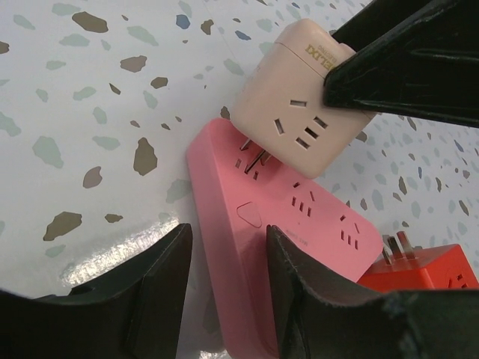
Are both of these false from the camera's view: 'the plug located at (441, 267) is left of the gripper' and 'the gripper is right of the plug'?
Yes
After applying np.flipud to the image, which would appear lower, the plug or the pale beige plastic cube adapter?
The pale beige plastic cube adapter
To swap the plug and the pale beige plastic cube adapter, which way should someone at the camera slide the pale beige plastic cube adapter, right or left?
Right
